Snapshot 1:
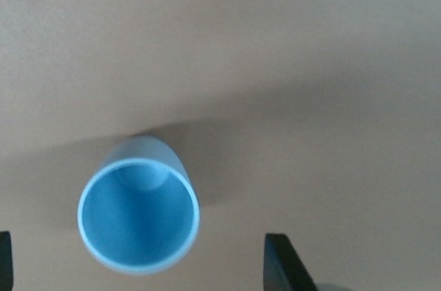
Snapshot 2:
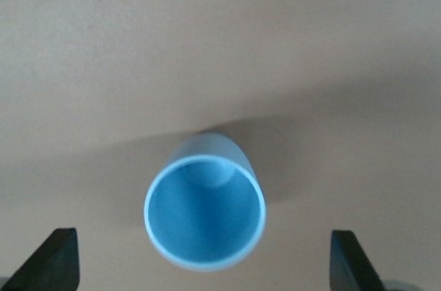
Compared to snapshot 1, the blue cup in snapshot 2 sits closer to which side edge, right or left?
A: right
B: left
A

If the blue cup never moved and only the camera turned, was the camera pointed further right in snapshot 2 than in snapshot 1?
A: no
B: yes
A

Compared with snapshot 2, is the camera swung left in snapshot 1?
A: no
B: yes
A

